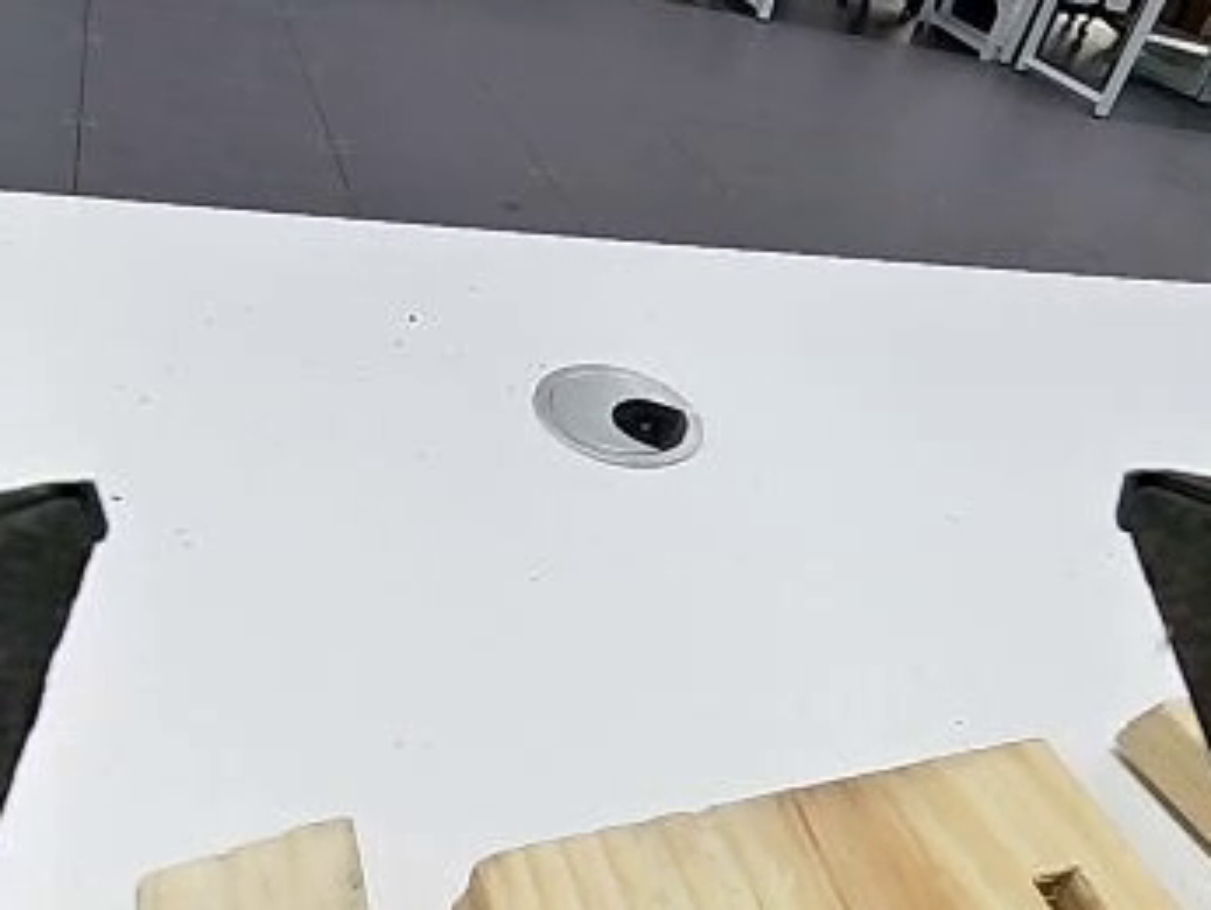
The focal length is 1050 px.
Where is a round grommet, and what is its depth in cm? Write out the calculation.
Position in the image: (610, 414)
Opposite edges: (536, 389), (699, 443)
Size in the image = sqrt((699 - 536)**2 + (443 - 389)**2) = 172 px
True size ~ 6.0 cm
Depth = focal length * true size / size in the image = 1050 * 6.0 / 172 = 36.6 cm
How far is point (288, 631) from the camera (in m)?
0.254
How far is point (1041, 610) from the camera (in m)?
0.340
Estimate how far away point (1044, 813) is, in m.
0.228
